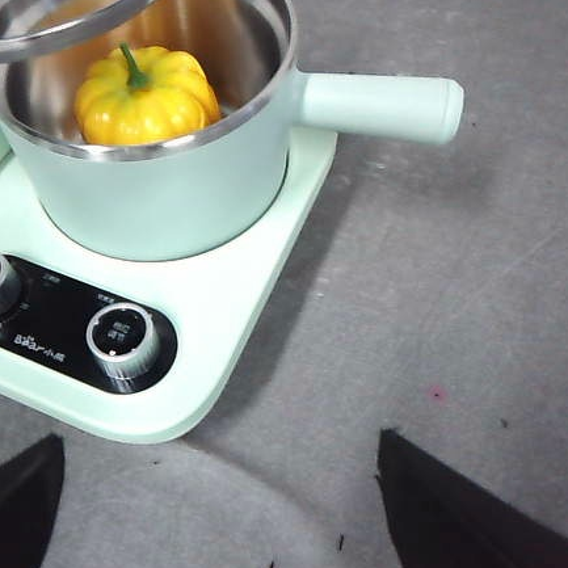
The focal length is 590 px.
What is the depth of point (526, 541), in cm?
8.0
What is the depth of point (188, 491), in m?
0.32
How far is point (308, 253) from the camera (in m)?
0.39
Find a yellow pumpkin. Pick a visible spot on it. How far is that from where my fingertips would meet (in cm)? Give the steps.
Where the fingertips would meet: at (223, 452), depth ≈ 12.3 cm
Yellow pumpkin: at (144, 97), depth ≈ 31.8 cm
Ahead = object depth − fingertip depth = 31.8 − 12.3 = 19.5 cm
Right of the fingertips ≈ -4.1 cm
Down from the fingertips ≈ -14.4 cm
Straight-line distance = √(ahead² + right² + down²) = √(19.5² + (-4.1)² + (-14.4)²) = 24.6 cm
